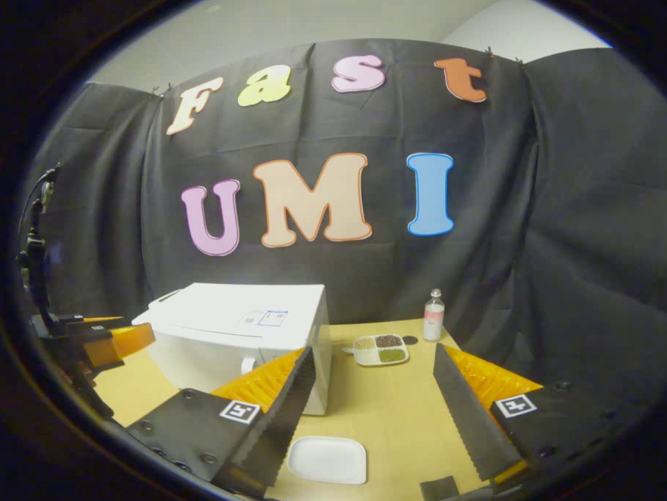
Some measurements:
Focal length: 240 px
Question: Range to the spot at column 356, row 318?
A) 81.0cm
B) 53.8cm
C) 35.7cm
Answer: A

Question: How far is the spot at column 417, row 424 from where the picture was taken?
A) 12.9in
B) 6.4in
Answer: A

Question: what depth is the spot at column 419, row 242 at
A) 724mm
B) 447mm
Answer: A

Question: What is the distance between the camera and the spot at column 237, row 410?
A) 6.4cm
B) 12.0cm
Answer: A

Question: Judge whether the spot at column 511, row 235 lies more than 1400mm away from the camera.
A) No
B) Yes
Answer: A

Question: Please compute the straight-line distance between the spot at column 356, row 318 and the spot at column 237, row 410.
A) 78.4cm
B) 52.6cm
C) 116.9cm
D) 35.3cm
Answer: A

